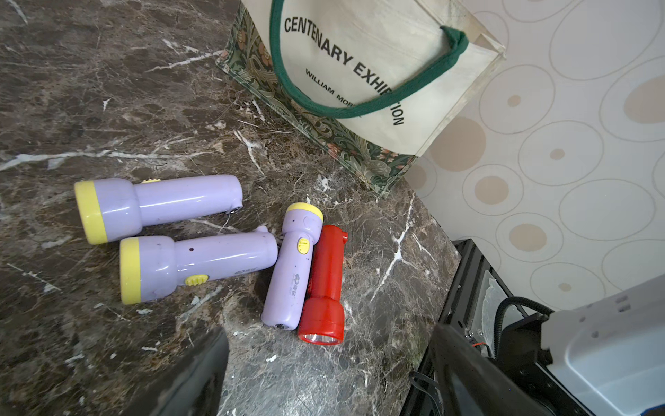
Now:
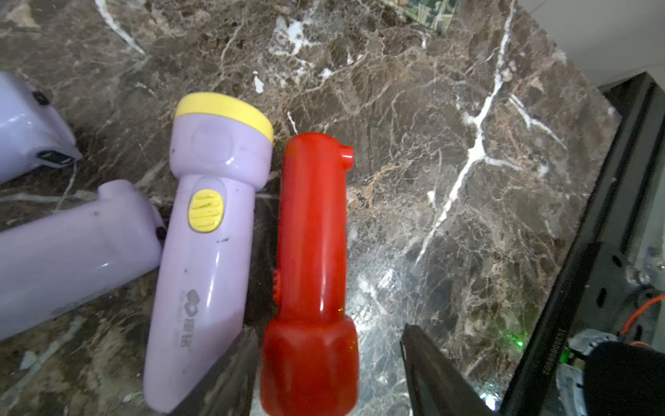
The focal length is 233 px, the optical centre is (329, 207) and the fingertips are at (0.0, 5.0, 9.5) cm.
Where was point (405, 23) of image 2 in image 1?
[369, 190]
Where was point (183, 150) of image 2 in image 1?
[299, 222]
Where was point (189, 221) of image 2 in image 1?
[297, 248]
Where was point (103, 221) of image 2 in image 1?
[267, 240]
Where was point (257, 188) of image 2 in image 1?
[314, 243]
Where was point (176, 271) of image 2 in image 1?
[291, 265]
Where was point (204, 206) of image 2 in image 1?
[304, 243]
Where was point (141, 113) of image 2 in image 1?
[259, 199]
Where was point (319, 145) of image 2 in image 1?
[334, 230]
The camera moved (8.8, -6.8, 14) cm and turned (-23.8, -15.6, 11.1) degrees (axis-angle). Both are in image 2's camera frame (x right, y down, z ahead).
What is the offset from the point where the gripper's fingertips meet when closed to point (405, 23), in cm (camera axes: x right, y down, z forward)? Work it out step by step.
Same point in image 1: (369, 190)
Lens distortion: small, but non-square pixels can throw off triangulation
Estimated depth ~ 19.1 cm
Right of the camera ~ 6.3 cm
Down from the camera ~ -14.2 cm
Offset = (right, down, depth) - fingertips = (6.3, -14.2, 19.1) - (0.0, 5.0, 9.5) = (6.3, -19.2, 9.6) cm
Between the fingers? no
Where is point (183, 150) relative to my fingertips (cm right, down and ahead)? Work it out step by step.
Same point in image 1: (299, 222)
Lens distortion: small
Corrected for the turn = (299, 222) rotated by (23.8, 15.6, -11.1) degrees = (357, 121)
Parallax in x = 357 - 183 = 174 px
Pixels from centre = 357 - 329 = 28 px
Depth = (focal length * move right - pixels from centre * move ahead) / parallax = (233 * 8.8 - 28 * 14) / 174 = (2050.4 - 392) / 174 = 1658.4 / 174 = 9.5 cm
Right of the camera = (x - centre x) * depth / focal length = (183 - 329) * 9.5 / 233 = -6.0 cm
Down from the camera = (y - centre y) * depth / focal length = (150 - 207) * 9.5 / 233 = -2.3 cm
Offset = (right, down, depth) - fingertips = (-6.0, -2.3, 9.5) - (0.0, 5.0, 9.5) = (-6.0, -7.3, 0.0) cm
Between the fingers? no
